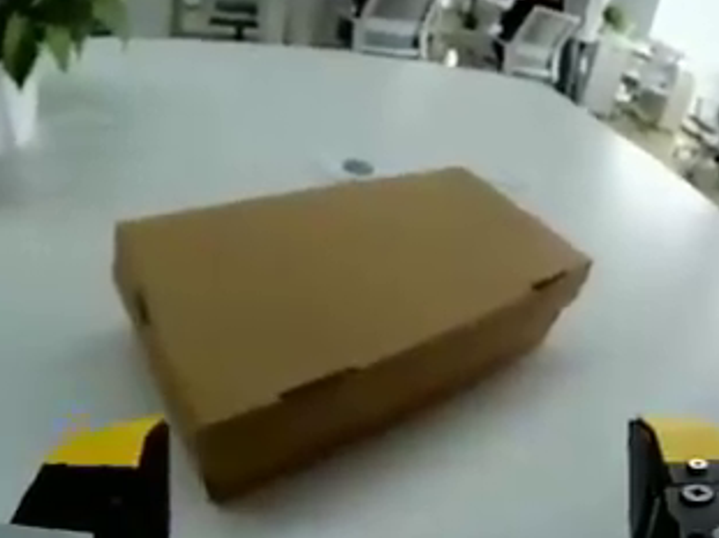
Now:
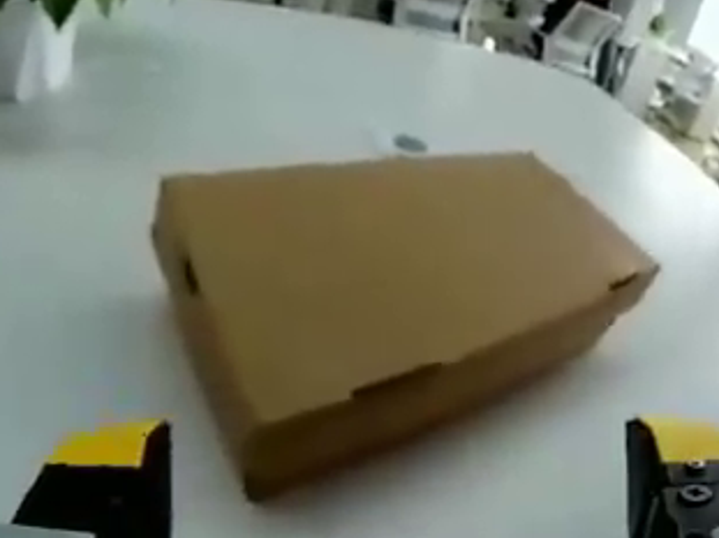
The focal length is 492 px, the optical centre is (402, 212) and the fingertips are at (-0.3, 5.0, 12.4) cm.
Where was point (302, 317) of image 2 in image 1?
[239, 335]
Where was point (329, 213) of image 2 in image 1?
[266, 242]
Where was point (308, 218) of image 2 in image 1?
[247, 248]
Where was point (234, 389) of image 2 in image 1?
[181, 397]
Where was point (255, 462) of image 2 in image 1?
[210, 465]
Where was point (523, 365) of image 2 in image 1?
[465, 363]
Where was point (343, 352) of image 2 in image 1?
[275, 361]
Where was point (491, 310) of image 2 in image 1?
[421, 316]
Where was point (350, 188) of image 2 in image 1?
[294, 216]
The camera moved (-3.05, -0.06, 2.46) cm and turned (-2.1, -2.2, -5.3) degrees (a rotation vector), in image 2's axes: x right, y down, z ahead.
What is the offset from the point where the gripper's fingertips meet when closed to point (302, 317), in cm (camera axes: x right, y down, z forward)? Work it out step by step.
Match in image 1: (239, 335)
Lens distortion: too large to triangulate
Estimated depth ≈ 20.0 cm
Right of the camera ≈ -4.2 cm
Down from the camera ≈ 4.4 cm
Offset = (right, down, depth) - fingertips = (-4.2, 4.4, 20.0) - (-0.3, 5.0, 12.4) = (-3.9, -0.6, 7.6) cm
Is that point where the fingertips would close? no
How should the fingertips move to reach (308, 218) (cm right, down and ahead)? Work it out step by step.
Match in image 1: (247, 248)
Lens distortion: too large to triangulate
Estimated depth ≈ 25.5 cm
Right of the camera = (x - centre x) · depth / focal length = (308 - 402) · 25.5 / 492 = -4.9 cm
Down from the camera = (y - centre y) · depth / focal length = (218 - 212) · 25.5 / 492 = 0.3 cm
Offset = (right, down, depth) - fingertips = (-4.9, 0.3, 25.5) - (-0.3, 5.0, 12.4) = (-4.6, -4.7, 13.1) cm
Is that point where the fingertips would close? no
